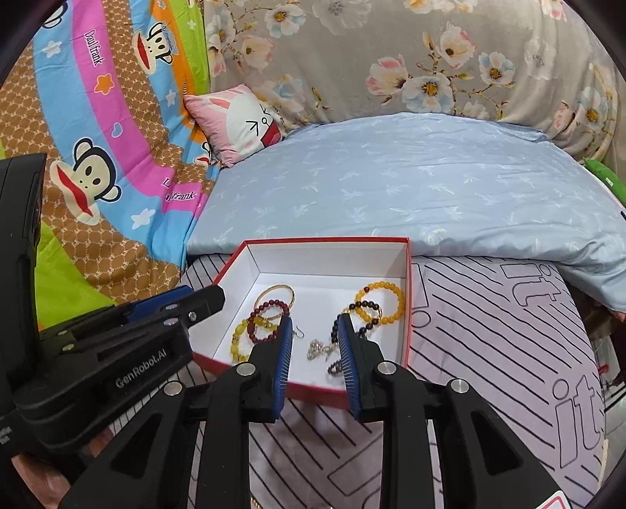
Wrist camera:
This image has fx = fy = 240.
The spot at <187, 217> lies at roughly 19.2 inches from the camera.
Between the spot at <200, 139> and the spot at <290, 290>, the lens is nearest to the spot at <290, 290>.
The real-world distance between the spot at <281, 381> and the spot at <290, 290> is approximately 10.1 inches.
